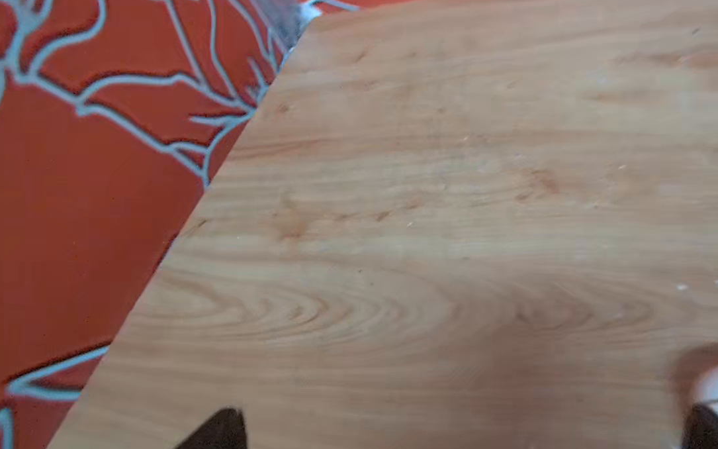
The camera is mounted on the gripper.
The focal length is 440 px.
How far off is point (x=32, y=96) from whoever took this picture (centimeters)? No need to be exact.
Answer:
38 cm
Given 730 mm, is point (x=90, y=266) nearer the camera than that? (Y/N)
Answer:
Y
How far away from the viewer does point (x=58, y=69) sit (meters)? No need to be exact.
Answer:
0.39 m
